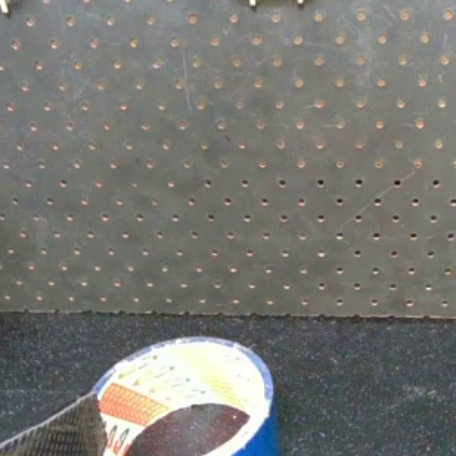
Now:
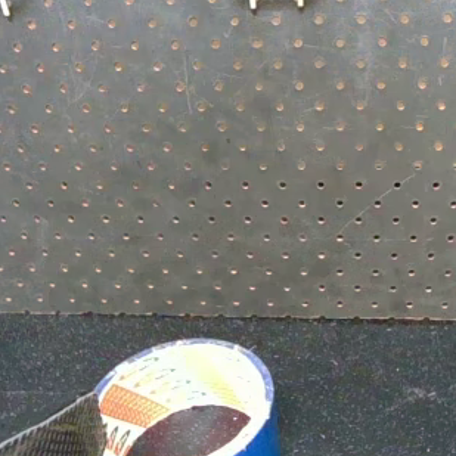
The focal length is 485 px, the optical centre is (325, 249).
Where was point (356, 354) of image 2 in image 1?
[355, 353]
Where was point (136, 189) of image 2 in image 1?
[135, 187]
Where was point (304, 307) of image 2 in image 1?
[304, 305]
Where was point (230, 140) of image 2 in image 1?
[230, 138]
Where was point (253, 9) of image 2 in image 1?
[252, 6]
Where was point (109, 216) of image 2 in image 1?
[109, 214]
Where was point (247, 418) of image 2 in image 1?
[246, 416]
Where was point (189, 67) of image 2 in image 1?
[188, 64]
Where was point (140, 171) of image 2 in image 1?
[140, 169]
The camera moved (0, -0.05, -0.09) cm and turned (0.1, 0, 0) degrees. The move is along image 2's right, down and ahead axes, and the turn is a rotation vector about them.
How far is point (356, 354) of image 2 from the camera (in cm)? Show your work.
Same point in image 1: (355, 353)
Lens distortion: small
Without the rotation = (355, 353) rotated by (-0.1, 0, 0) degrees = (355, 354)
Shift in x = 355 - 356 = -1 px, too small to triangulate
Estimated depth: about 33.1 cm
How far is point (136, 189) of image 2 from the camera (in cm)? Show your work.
Same point in image 1: (135, 187)
Lens distortion: small
Without the rotation = (135, 187) rotated by (-0.1, 0, 0) degrees = (135, 188)
Shift in x = 135 - 136 = -1 px, too small to triangulate
Estimated depth: about 33.5 cm
